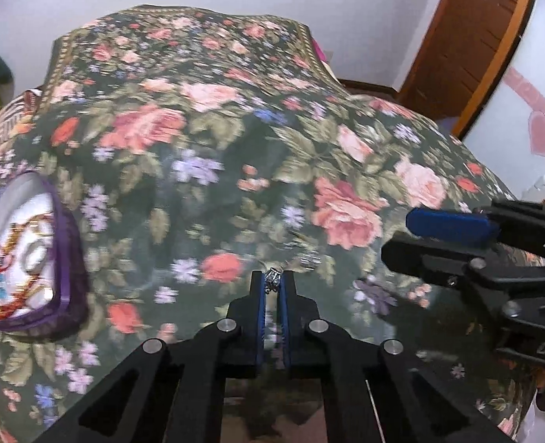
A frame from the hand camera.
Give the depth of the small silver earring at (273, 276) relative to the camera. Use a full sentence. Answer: The picture puts the small silver earring at (273, 276) at a depth of 13.0 cm.
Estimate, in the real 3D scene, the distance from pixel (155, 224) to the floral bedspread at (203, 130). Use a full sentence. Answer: A string stretched from pixel (155, 224) to the floral bedspread at (203, 130) would measure 7.0 cm.
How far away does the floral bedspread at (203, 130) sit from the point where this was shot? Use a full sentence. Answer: Seen from the camera, the floral bedspread at (203, 130) lies at a depth of 15.0 cm.
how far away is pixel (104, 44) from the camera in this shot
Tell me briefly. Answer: Judging by eye, pixel (104, 44) is 32.1 cm from the camera.
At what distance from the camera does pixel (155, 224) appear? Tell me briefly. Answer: From the lens, pixel (155, 224) is about 12.6 cm away.
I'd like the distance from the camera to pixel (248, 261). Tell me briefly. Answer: The camera sees pixel (248, 261) at a depth of 13.6 cm.
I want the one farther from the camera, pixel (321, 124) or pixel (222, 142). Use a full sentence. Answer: Comparing how far pixel (321, 124) and pixel (222, 142) are from the camera, the farther is pixel (321, 124).
